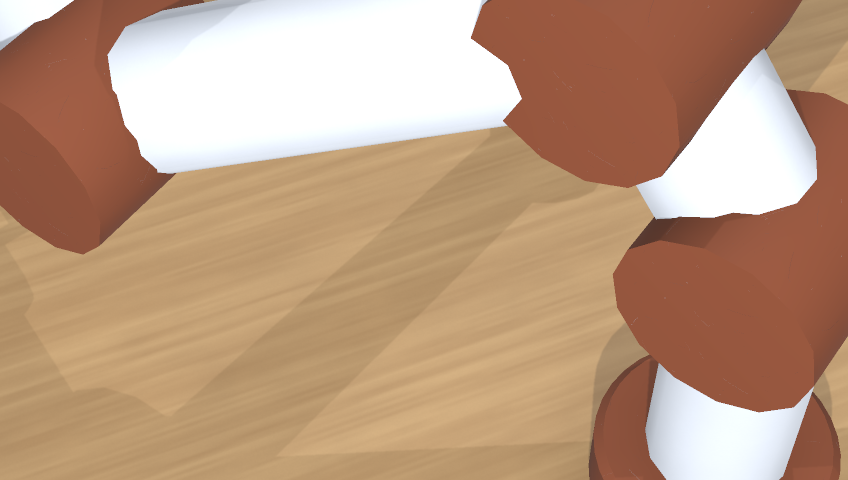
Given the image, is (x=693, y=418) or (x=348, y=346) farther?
(x=348, y=346)

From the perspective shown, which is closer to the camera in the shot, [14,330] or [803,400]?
[803,400]

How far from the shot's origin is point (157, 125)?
0.63m

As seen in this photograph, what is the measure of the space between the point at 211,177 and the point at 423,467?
208mm

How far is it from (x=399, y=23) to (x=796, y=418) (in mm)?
238

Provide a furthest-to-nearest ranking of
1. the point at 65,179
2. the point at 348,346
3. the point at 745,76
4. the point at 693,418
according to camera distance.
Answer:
the point at 348,346, the point at 693,418, the point at 65,179, the point at 745,76

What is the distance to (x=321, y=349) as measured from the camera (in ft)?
2.64

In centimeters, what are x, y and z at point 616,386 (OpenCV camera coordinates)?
(8.7, 6.7, 75.0)

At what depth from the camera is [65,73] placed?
625mm

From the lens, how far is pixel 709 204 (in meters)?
0.58

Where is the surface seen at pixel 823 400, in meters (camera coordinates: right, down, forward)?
(0.190, 0.076, 0.786)

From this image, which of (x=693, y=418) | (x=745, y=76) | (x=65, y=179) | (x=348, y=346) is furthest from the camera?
(x=348, y=346)

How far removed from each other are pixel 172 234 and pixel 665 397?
289 millimetres

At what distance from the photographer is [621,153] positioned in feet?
1.85

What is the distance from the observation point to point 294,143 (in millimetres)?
621

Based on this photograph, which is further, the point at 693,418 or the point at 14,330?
the point at 14,330

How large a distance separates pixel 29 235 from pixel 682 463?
35.8cm

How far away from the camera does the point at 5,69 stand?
2.060ft

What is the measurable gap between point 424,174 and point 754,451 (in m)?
0.27

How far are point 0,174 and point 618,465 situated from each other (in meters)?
0.29

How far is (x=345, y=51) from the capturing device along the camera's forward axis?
23.27 inches

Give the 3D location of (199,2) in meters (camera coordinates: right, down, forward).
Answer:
(-0.089, -0.095, 0.657)

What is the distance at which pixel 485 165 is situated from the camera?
2.874ft
